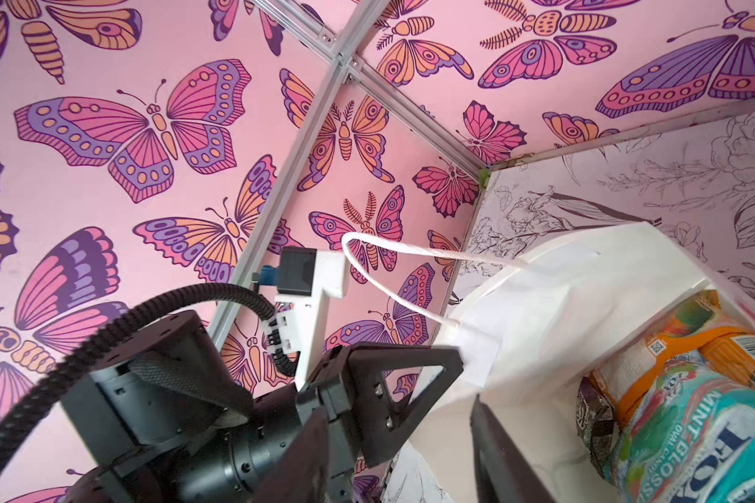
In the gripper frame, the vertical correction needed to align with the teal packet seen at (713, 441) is 7.9 centimetres down.
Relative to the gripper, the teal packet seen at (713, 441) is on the right.
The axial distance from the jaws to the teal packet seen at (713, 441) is 4.4 centimetres.
